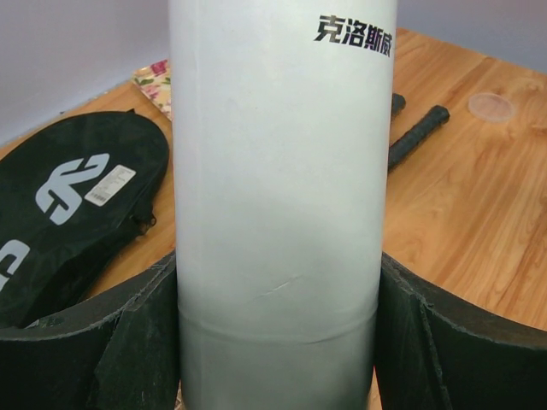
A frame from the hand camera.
Which side of centre, right or left, is the only one the part of the black CROSSWAY racket cover at 54,213 is present in?
=> left
In a selfie-style mirrored version of this photo, is the black CROSSWAY racket cover at 54,213 on the left side?
=> no
